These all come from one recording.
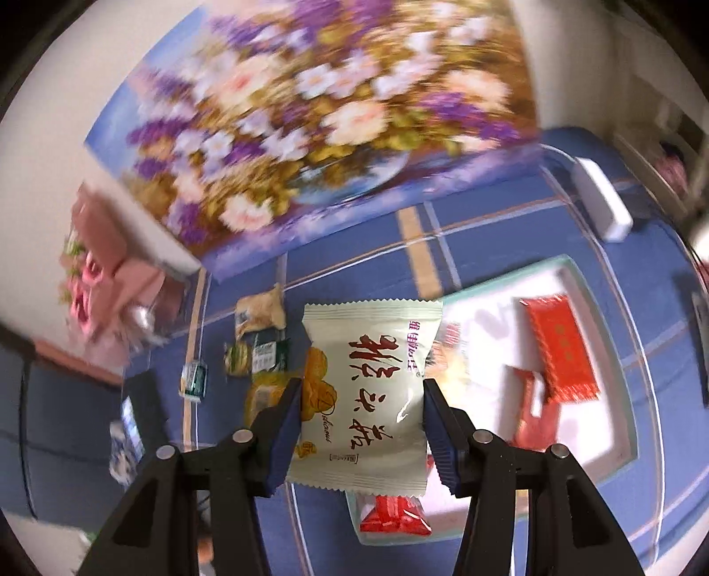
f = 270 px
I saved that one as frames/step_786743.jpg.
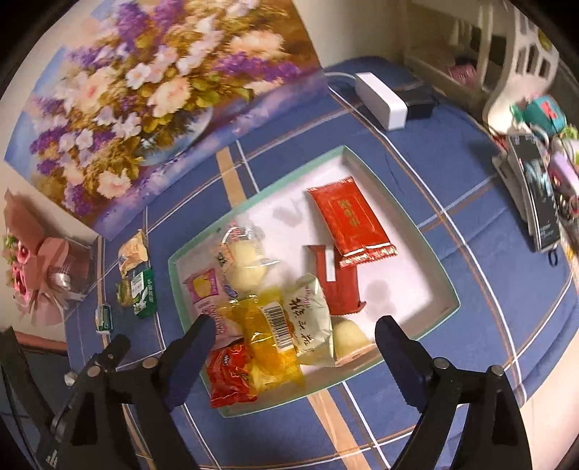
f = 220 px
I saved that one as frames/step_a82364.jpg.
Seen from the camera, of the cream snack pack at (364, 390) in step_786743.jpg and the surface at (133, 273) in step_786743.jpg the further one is the surface at (133, 273) in step_786743.jpg.
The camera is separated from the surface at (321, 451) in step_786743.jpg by 4.0 inches.
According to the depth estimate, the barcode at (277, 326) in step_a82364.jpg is 8.1 inches from the camera.
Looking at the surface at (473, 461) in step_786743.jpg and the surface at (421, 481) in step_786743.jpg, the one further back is the surface at (421, 481) in step_786743.jpg.
